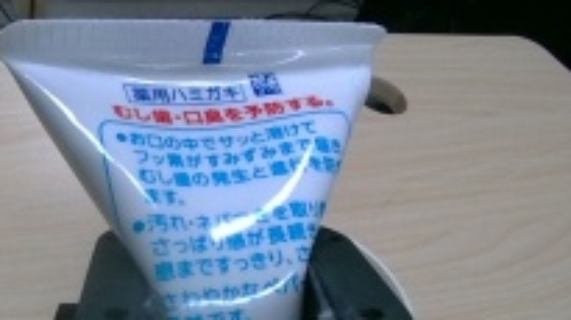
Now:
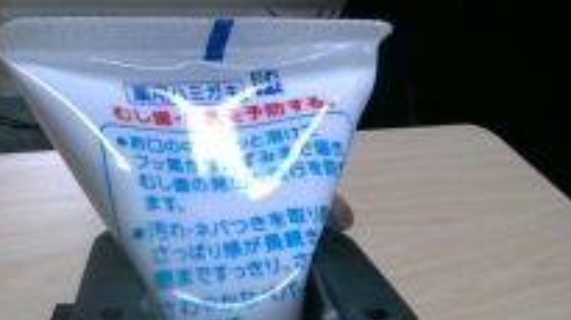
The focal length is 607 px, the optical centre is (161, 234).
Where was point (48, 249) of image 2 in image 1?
hidden
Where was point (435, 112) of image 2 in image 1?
hidden
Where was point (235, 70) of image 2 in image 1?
moved
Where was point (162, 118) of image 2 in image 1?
moved
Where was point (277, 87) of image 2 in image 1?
moved
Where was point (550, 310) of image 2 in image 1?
out of view
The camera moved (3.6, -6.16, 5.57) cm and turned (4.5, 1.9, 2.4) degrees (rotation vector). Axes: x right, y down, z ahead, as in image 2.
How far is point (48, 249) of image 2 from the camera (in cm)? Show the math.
In image 1: hidden, so can't triangulate
Estimated depth: about 35.8 cm
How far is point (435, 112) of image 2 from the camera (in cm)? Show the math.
In image 1: hidden, so can't triangulate
Estimated depth: about 131.7 cm
